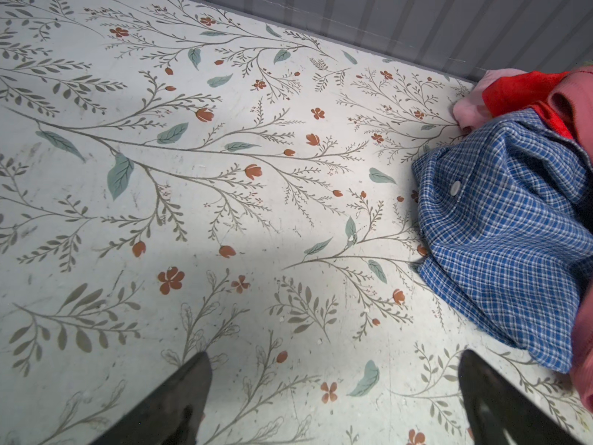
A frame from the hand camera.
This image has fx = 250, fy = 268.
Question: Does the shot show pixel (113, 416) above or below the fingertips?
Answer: below

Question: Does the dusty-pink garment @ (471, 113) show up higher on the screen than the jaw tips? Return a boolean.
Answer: true

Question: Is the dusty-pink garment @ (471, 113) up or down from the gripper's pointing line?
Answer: up

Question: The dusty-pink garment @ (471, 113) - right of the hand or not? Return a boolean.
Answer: true

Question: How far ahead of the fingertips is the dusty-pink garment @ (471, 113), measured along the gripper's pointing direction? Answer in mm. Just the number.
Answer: 304

